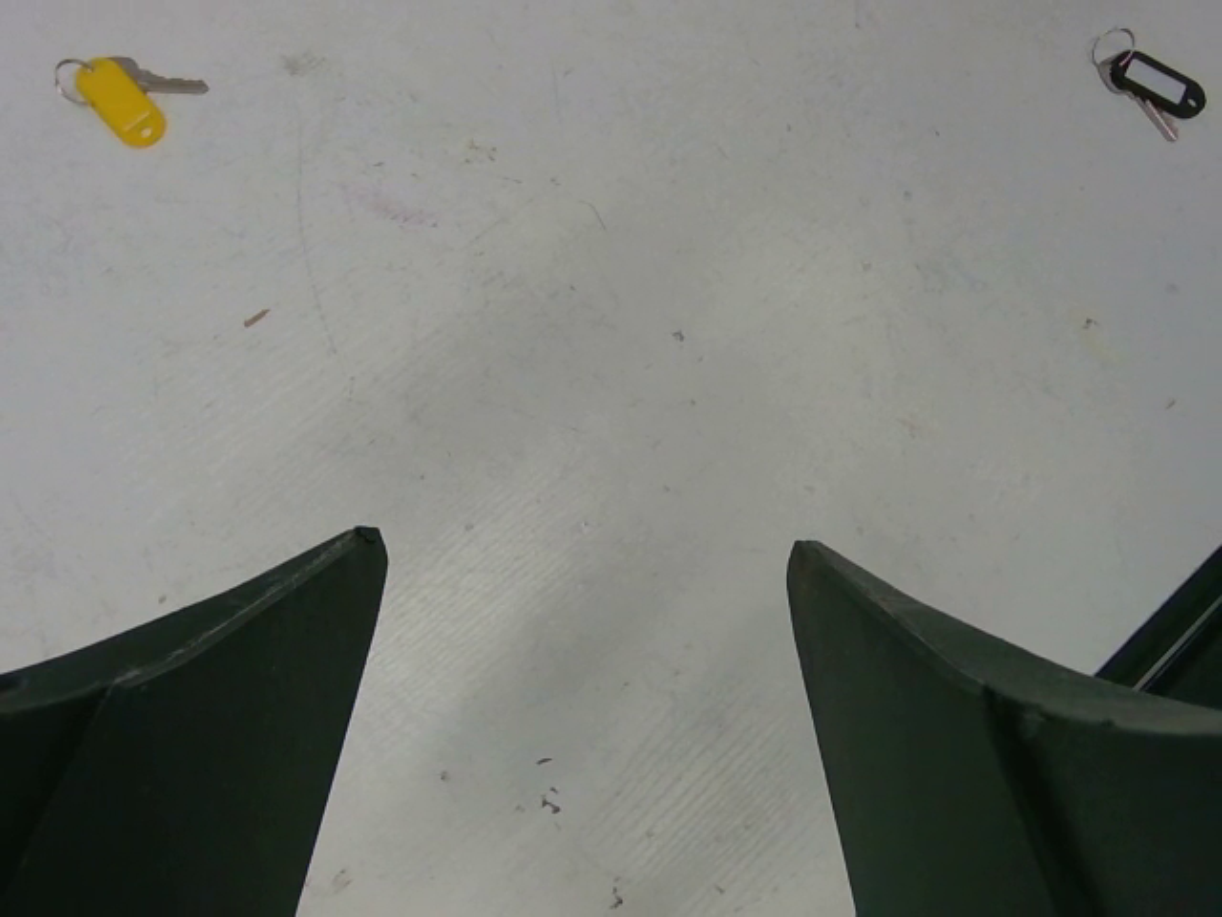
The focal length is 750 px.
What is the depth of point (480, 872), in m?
0.28
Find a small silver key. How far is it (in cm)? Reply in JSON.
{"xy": [155, 85], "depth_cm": 34.6}
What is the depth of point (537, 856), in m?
0.28
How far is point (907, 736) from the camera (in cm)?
9.0
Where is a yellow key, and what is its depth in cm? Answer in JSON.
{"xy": [121, 104], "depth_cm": 34.1}
